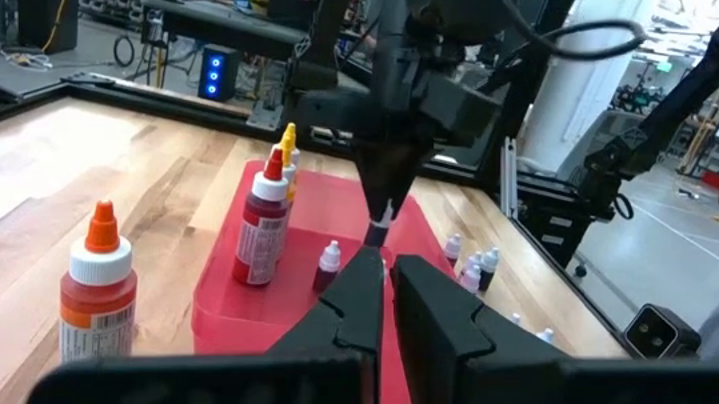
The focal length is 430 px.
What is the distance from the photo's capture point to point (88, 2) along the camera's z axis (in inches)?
163.61

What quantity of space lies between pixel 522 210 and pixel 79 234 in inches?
29.90

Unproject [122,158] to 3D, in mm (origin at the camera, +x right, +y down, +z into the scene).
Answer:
(-301, -56, 539)

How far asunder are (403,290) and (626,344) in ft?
1.677

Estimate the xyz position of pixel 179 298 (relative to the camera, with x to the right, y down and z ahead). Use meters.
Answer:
(-0.148, 0.079, 0.353)

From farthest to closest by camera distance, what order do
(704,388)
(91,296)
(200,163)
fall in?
(200,163) > (91,296) > (704,388)

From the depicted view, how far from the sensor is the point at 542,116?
13.479 feet

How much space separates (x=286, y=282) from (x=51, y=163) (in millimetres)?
309

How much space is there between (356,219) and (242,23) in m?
0.765

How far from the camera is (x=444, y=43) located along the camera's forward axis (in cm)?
32.6

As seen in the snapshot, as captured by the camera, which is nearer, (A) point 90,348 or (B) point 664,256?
(A) point 90,348

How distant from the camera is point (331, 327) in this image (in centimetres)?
6.5

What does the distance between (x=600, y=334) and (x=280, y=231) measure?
386 millimetres

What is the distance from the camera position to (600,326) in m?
0.512

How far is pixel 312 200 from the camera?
1.642ft

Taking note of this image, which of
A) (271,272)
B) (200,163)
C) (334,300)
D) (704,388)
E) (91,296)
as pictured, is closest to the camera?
(704,388)

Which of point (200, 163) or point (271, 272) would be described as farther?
point (200, 163)

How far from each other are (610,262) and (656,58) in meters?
2.366

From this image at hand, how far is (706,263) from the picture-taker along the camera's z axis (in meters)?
3.209

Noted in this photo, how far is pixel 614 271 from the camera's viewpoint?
2.763 m

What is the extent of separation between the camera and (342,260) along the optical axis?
463mm

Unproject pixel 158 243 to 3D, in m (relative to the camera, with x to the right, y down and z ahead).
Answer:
(-0.192, 0.039, 0.408)

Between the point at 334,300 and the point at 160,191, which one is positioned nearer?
the point at 334,300
